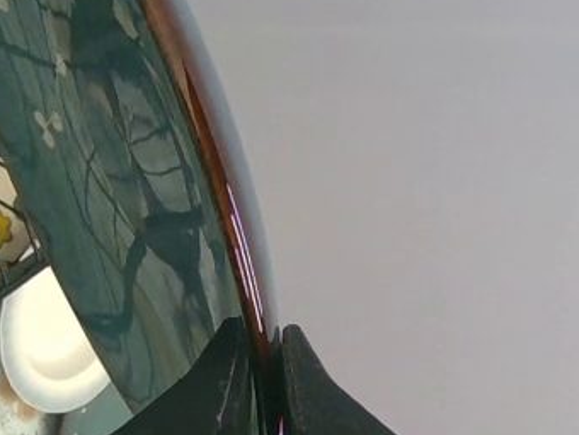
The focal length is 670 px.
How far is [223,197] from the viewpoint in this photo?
0.444 ft

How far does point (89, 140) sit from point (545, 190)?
1.445ft

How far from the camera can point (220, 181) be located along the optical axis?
0.443ft

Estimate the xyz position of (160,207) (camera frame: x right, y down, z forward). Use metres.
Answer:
(-0.034, -0.003, 0.174)

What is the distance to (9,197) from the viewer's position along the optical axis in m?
0.62

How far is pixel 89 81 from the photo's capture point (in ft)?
0.58

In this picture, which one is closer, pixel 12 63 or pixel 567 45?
pixel 12 63

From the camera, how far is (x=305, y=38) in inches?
21.48

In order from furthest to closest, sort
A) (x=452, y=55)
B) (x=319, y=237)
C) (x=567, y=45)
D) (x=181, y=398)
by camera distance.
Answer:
1. (x=319, y=237)
2. (x=452, y=55)
3. (x=567, y=45)
4. (x=181, y=398)

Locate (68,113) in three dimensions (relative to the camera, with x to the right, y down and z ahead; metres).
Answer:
(-0.062, -0.029, 0.189)

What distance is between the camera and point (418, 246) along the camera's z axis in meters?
0.63

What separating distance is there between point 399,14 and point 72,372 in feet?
1.57

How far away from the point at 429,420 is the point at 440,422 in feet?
0.04

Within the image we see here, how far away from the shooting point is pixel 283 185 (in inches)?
25.55

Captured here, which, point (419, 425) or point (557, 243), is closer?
point (557, 243)

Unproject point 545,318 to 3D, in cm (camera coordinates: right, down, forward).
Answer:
(23.8, 9.4, 62.1)

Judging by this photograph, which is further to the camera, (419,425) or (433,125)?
(419,425)

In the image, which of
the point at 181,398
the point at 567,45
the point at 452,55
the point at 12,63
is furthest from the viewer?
the point at 452,55

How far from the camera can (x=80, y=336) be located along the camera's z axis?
0.72 meters

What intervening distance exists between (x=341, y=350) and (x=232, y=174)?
0.66 meters

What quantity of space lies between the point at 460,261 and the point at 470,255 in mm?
14

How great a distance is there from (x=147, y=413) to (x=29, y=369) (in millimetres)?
601

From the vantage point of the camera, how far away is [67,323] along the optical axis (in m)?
0.70
